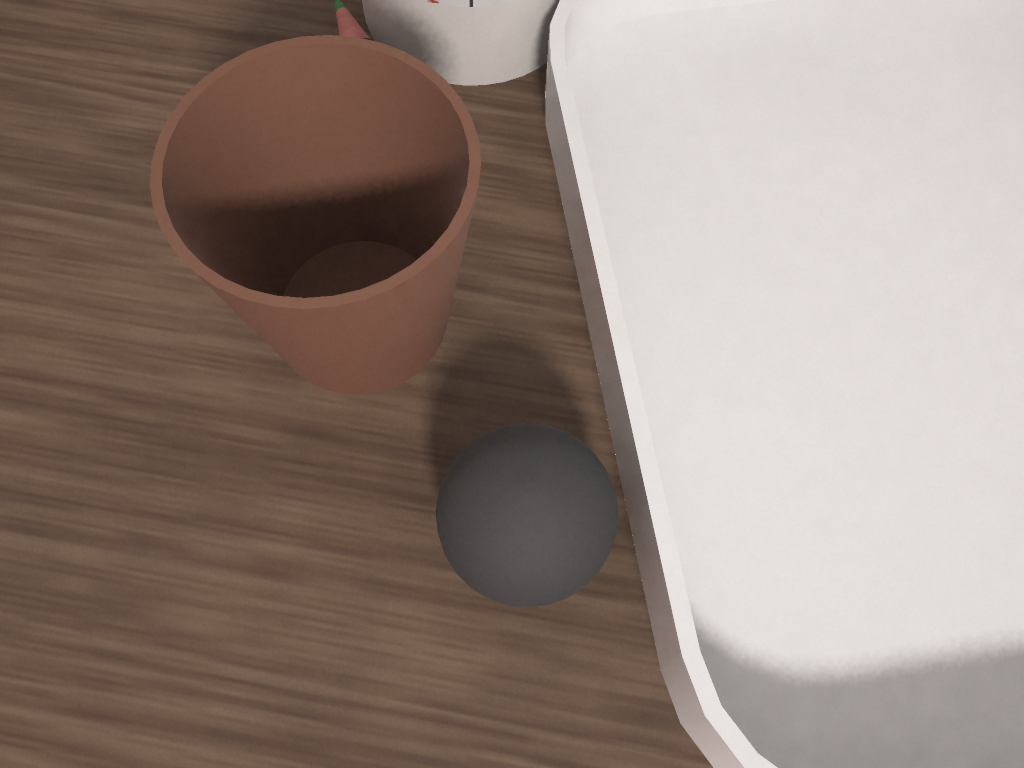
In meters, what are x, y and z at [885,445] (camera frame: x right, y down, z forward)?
(0.121, 0.020, 0.306)

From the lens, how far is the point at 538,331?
0.323m

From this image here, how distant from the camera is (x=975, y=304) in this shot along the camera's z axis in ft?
1.070

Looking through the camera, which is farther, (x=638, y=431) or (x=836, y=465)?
(x=836, y=465)

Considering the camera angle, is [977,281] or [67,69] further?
[67,69]

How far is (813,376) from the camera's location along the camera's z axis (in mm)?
315

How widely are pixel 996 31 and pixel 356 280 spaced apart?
0.271 meters

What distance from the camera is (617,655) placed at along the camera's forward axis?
0.924 ft

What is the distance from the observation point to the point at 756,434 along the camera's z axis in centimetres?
30.6

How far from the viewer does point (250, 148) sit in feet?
0.914

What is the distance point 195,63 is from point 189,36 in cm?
1.4

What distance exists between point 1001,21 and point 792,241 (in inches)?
5.51

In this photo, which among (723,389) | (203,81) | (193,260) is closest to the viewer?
(193,260)

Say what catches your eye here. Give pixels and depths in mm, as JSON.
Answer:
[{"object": "cup", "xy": [324, 202], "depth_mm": 312}]

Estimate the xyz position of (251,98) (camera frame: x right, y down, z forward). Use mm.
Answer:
(-74, -81, 267)

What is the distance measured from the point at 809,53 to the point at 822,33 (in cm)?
1.2

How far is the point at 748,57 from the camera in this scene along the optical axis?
367 mm

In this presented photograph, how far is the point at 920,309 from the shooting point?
32.5 cm
